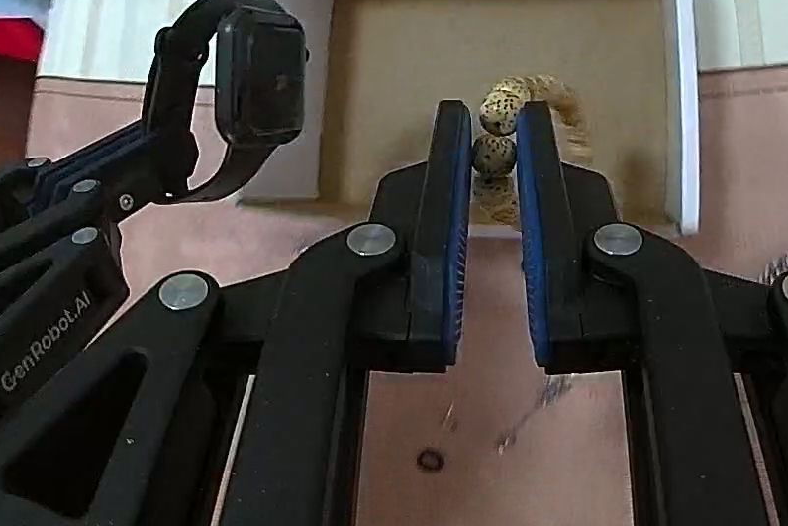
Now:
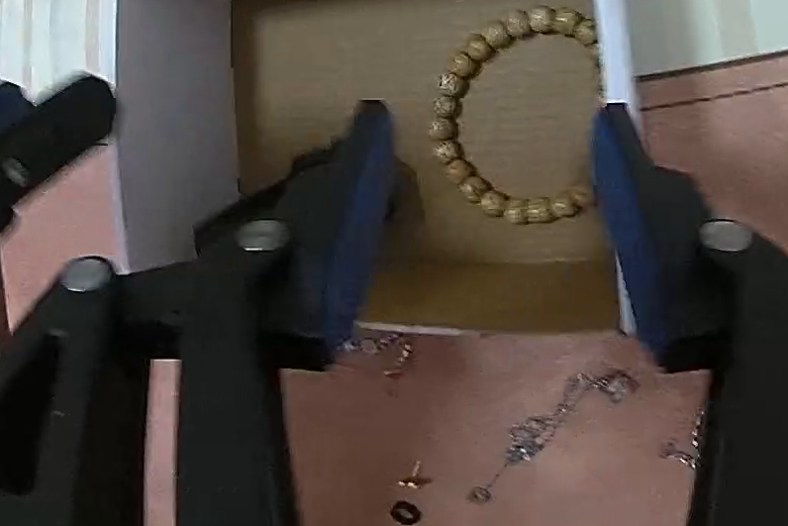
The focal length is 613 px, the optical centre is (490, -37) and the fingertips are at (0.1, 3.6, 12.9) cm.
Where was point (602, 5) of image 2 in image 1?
[678, 14]
